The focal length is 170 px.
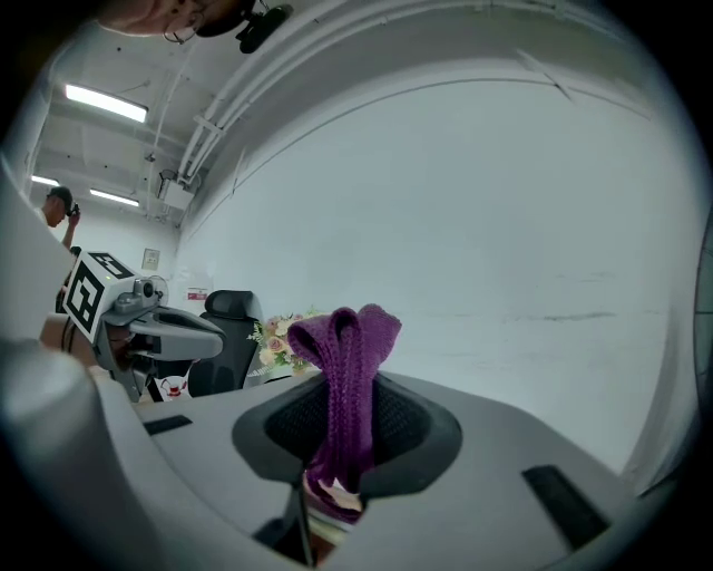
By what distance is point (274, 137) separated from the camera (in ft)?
3.50

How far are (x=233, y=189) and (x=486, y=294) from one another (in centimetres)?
202.6

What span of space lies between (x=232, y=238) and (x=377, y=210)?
1181 mm

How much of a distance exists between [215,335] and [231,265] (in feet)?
3.94

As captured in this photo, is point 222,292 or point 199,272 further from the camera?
point 199,272

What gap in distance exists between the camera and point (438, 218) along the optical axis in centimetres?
45.2

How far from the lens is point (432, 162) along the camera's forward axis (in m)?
0.47

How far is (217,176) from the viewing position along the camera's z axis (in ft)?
5.74

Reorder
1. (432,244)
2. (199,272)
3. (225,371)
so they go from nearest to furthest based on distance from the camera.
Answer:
(432,244) → (225,371) → (199,272)

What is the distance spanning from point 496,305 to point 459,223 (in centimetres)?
24.5

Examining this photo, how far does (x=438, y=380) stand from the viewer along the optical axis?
40.4cm

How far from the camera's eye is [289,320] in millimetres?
393

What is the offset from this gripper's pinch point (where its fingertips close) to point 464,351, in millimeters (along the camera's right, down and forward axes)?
(294, 123, 277)

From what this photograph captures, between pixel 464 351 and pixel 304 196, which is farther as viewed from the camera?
pixel 304 196

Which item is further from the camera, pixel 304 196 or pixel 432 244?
pixel 304 196

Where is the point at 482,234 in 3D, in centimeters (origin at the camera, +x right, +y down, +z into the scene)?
(35.0, -13.9, 38.8)

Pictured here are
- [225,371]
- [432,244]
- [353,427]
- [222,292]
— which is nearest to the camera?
[353,427]

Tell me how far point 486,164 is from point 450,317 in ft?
1.63

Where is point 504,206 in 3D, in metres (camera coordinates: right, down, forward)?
(0.423, -0.224, 0.360)

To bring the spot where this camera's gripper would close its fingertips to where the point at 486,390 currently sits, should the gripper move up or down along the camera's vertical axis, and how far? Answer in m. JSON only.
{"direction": "down", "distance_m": 0.228}

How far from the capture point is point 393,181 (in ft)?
1.75

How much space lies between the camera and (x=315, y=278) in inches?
25.52

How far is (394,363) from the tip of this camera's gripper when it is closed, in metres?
0.42

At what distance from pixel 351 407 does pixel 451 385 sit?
45.2cm

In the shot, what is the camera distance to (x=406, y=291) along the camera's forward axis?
1.568 ft

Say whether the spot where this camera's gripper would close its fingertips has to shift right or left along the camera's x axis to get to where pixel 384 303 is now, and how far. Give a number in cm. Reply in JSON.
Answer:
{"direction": "right", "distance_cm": 9.6}

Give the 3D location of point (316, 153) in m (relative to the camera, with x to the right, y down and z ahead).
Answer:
(-0.208, -0.712, 0.759)
